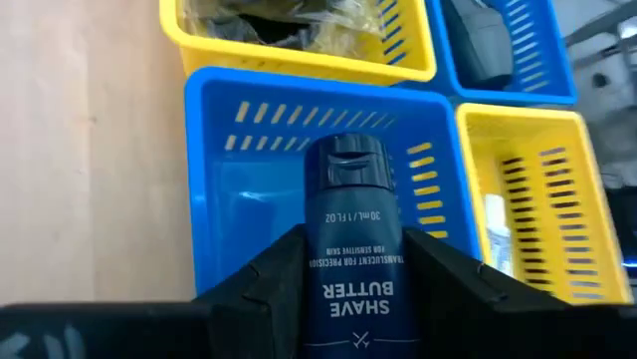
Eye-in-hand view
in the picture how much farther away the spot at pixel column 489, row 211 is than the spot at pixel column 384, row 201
Roughly 4.3 inches.
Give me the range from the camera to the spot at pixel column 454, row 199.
Roughly 5.6 inches.
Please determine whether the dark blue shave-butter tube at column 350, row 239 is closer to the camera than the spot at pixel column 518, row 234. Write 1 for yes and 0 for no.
1
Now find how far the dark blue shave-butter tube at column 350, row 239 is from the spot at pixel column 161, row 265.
Roughly 3.5 inches.
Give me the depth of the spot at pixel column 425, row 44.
Roughly 5.8 inches.
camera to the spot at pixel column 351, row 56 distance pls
Roughly 6.1 inches.
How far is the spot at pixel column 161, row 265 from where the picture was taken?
Roughly 5.2 inches.
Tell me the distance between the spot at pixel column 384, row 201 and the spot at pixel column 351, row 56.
Roughly 3.6 inches.
